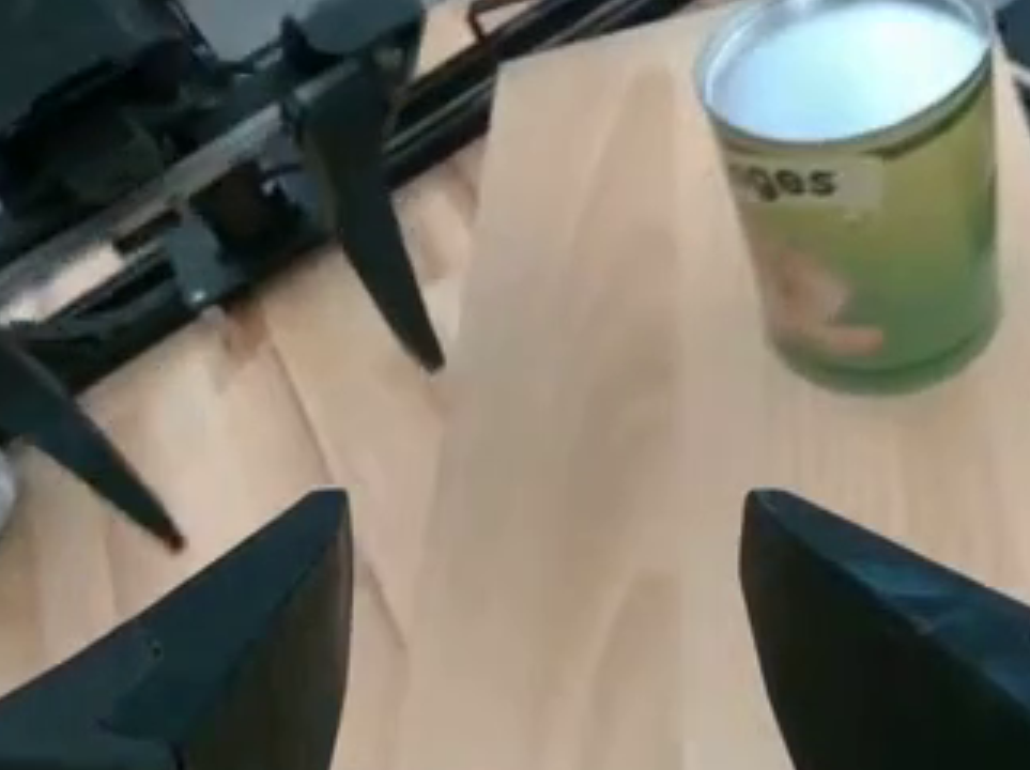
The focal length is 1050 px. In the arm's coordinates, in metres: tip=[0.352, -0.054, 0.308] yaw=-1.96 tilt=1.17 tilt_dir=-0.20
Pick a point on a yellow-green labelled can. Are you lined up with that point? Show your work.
Yellow-green labelled can: at (845, 65)
Spot straight below the gripper: below the image
Gap right in the image ≈ 0.058 m
Gap up in the image ≈ 0.160 m
Image right, in the arm's axes = (cos(yaw), sin(yaw)) = (cos(-1.96), sin(-1.96)) = (-0.379, -0.925)
Image up, in the arm's axes = (-sin(yaw), cos(yaw)) = (0.925, -0.379)
Move = gap right * image right + gap up * image up = 0.058 * (-0.379, -0.925) + 0.160 * (0.925, -0.379) = (0.126, -0.114) m
Goal = tip + move = (0.352, -0.054) + (0.126, -0.114) = (0.478, -0.168) m
Length of the move = sqrt(0.126^2 + (-0.114)^2) = 0.170 m
Lined up (within 0.02 m)? 0.170 >= 0.02, so no
